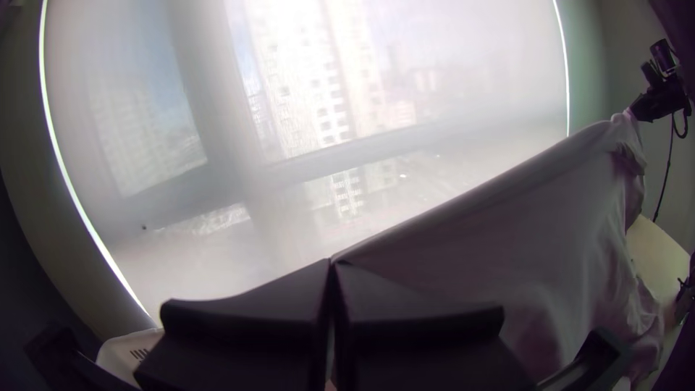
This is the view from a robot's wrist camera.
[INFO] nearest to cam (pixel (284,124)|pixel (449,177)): Pixel (284,124)
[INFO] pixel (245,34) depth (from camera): 43.4 cm
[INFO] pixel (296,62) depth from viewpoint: 48.8 cm
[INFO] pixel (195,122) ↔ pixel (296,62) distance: 26.7 cm
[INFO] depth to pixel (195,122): 50.0 cm
